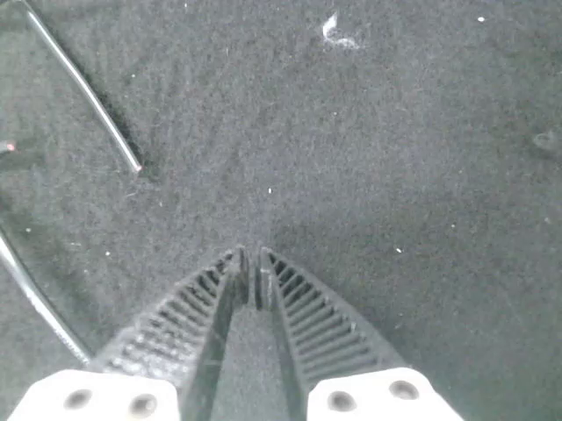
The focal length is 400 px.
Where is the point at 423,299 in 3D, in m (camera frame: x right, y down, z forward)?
(0.046, 0.030, 0.126)

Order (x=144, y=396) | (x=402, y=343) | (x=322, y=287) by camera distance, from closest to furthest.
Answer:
(x=144, y=396), (x=322, y=287), (x=402, y=343)

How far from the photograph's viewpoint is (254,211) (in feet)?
0.431

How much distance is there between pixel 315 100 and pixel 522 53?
7.0 cm

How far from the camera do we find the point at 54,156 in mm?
137

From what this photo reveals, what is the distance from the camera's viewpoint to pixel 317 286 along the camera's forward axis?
0.344ft

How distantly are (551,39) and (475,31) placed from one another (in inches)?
0.97

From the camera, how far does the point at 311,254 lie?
0.424 feet

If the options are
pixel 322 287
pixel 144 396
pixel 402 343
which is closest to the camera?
pixel 144 396

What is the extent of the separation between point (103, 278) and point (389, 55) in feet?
0.402

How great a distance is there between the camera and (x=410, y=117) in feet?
0.436

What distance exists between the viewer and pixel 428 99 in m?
0.134

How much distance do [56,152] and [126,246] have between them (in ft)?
0.134

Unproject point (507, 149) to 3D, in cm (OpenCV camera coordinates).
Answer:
(7.5, -1.8, 13.0)

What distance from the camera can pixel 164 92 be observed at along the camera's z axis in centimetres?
13.5

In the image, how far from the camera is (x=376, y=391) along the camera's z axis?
77 millimetres

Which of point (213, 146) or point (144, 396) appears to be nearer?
point (144, 396)

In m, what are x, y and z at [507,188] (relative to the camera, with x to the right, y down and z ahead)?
(0.072, -0.005, 0.125)

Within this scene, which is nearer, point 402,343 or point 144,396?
point 144,396

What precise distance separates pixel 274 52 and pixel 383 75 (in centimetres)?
3.8

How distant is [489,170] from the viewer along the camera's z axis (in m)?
0.126

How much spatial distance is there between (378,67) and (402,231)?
56 mm

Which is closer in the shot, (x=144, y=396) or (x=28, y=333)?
(x=144, y=396)
